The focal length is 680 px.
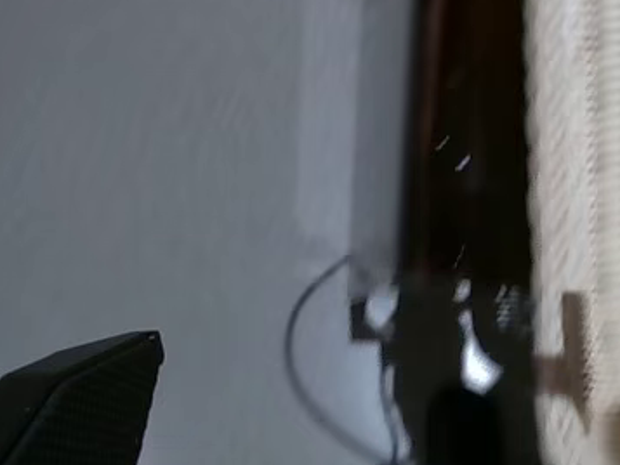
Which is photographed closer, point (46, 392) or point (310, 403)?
point (46, 392)

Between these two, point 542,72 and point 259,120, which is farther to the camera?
point 259,120

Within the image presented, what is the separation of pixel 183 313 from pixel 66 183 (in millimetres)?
164

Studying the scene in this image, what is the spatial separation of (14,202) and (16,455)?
632mm

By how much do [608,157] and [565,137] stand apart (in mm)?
63

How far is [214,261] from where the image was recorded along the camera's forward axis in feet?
2.039

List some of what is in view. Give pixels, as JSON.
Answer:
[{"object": "thin cable", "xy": [308, 401]}, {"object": "dark brown stand", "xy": [462, 75]}]

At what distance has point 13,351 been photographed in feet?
2.091

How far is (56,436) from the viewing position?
0.272 ft

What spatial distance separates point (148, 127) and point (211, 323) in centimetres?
19.0

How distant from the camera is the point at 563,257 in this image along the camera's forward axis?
0.223 metres

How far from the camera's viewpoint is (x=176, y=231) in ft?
2.069

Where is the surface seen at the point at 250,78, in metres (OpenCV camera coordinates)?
(-0.052, -0.139, 0.640)

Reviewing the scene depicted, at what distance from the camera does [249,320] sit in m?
0.612

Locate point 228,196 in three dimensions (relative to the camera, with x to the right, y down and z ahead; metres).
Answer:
(-0.072, -0.031, 0.628)

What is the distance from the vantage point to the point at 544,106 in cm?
23.1

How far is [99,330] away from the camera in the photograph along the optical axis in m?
0.629

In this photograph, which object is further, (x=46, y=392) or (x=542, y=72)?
(x=542, y=72)
